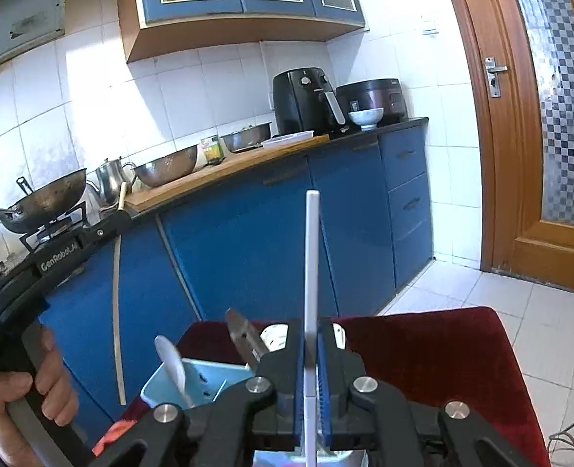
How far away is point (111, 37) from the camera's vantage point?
33.65 inches

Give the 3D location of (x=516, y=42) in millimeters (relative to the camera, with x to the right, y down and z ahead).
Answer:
(909, -812, 758)

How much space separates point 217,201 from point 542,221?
134.3 cm

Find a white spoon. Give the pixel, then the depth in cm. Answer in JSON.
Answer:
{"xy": [174, 366], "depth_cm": 25.8}

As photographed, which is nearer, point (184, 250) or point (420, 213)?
point (184, 250)

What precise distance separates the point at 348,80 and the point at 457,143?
2.330 feet

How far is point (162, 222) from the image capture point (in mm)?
657

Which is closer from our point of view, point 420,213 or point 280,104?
point 280,104

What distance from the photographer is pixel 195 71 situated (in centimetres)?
111.4

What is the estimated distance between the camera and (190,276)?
71.6cm

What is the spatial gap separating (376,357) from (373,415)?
35.6 centimetres

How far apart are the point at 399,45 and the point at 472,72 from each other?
40.0 centimetres

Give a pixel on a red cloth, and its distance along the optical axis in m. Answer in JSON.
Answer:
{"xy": [443, 366], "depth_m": 0.326}

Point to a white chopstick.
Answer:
(310, 254)

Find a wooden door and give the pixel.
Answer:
(550,98)

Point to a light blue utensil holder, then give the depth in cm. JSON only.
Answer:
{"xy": [204, 381], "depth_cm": 27.0}

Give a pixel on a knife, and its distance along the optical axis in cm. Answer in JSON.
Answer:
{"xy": [241, 337], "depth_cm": 21.7}

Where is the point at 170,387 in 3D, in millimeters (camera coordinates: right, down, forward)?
(-121, 153, 259)

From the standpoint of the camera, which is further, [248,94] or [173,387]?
[248,94]

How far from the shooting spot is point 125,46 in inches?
34.05

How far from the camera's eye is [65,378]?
13.9 cm

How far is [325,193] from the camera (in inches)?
37.90

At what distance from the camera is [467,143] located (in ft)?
3.831
